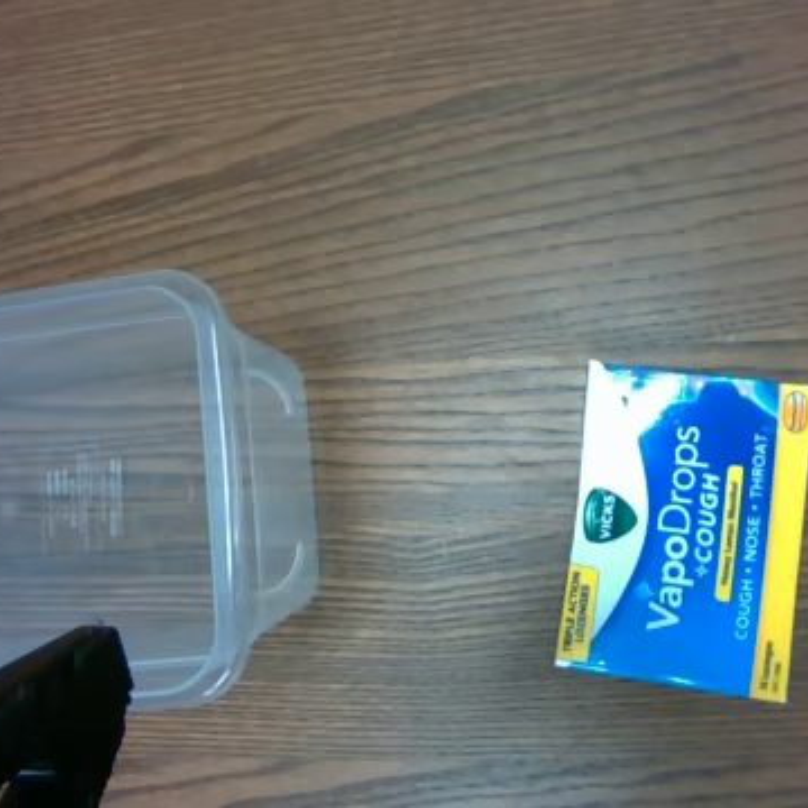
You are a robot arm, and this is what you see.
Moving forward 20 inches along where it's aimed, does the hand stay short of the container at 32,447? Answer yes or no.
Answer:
No.
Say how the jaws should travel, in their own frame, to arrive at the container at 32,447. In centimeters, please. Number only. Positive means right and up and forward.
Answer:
-20.3, -9.0, 22.6
